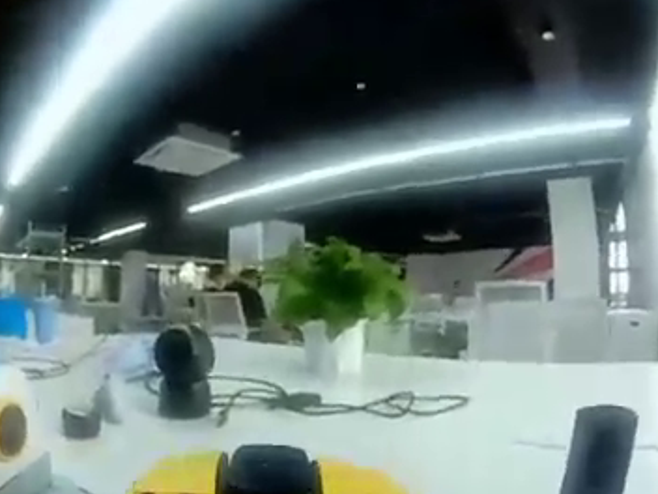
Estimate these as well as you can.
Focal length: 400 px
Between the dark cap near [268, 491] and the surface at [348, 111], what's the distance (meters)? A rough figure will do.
3.6 m.
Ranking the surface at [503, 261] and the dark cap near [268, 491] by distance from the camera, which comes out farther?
The surface at [503, 261].
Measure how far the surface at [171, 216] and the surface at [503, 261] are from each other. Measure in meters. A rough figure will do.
4.5 m.
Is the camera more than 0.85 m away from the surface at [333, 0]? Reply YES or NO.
YES.
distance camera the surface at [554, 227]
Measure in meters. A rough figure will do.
4.5 m.
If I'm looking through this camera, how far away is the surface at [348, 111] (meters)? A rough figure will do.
3.4 m.
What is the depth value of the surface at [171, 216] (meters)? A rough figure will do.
5.1 m.
